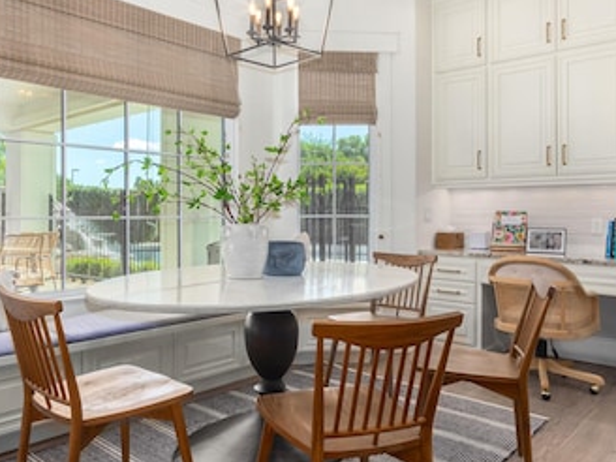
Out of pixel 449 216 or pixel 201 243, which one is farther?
pixel 449 216

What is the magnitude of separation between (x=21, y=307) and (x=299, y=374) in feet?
7.80

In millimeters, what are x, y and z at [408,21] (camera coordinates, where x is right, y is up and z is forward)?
(791, 1686, 4542)

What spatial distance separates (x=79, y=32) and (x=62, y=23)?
0.36ft

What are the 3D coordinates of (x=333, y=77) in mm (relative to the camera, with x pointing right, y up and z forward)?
(186, 1203, 4399)

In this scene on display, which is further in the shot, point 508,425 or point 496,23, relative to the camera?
point 496,23

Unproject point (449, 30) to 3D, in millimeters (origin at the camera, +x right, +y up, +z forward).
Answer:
(1134, 1630, 4625)

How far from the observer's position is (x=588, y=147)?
4087mm

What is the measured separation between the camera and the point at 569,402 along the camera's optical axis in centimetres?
347

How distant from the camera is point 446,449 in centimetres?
271

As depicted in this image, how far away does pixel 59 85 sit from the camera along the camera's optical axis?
9.98 ft

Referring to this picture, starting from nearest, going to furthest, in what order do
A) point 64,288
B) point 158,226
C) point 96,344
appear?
point 96,344
point 64,288
point 158,226

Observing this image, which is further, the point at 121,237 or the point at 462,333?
the point at 462,333

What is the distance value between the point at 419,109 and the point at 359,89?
0.52 meters

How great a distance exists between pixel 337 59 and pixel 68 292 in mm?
2646

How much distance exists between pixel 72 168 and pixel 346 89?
86.7 inches

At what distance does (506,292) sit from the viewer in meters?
3.68

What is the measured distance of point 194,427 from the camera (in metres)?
2.89

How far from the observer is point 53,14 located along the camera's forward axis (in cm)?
299

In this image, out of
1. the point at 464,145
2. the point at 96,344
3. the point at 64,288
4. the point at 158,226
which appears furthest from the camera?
the point at 464,145

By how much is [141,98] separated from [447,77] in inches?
98.4

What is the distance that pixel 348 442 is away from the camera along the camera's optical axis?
166 centimetres

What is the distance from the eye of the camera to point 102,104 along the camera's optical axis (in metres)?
3.37
